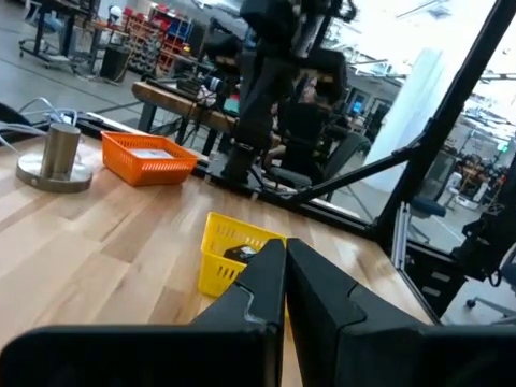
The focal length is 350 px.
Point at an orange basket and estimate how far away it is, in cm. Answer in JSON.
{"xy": [141, 171], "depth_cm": 59.0}
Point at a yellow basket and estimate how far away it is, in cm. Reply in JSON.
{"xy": [229, 232], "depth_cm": 49.1}
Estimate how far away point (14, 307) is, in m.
0.289
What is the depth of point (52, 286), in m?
0.327
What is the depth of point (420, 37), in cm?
414.2
